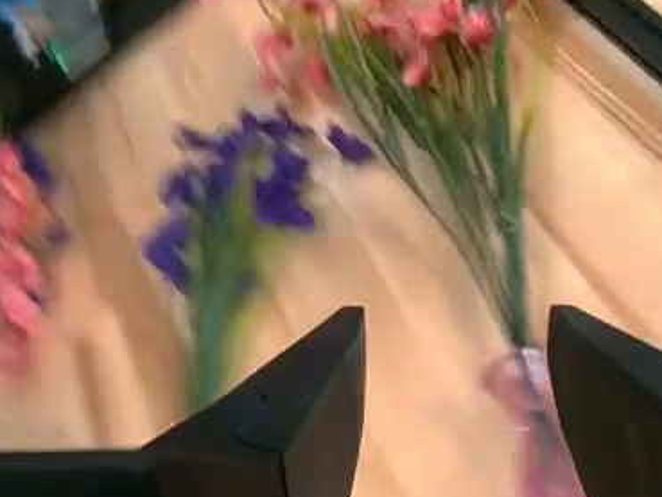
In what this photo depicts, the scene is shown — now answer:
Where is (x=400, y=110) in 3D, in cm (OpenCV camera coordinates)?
(4.3, -8.3, 34.4)

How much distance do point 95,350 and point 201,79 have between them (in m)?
0.213

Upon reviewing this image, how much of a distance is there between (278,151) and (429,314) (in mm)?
150

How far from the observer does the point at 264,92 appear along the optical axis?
42.4 cm

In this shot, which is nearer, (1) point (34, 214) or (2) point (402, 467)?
(2) point (402, 467)

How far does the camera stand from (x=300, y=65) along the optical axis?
0.407 meters

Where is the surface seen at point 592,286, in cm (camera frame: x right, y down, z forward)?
(12.7, 1.8, 27.0)

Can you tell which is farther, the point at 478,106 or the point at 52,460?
the point at 478,106

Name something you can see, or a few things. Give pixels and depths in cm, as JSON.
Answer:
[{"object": "pink vase", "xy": [530, 445], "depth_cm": 26.4}]

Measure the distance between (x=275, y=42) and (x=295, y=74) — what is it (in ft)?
0.122

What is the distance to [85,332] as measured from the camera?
1.432ft

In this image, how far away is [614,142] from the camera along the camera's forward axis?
0.934 feet

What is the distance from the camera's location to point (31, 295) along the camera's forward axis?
0.455 meters

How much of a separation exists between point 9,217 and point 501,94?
359 millimetres

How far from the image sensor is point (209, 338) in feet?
1.170

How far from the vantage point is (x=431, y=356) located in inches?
11.88

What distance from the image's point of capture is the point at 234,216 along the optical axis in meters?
0.378
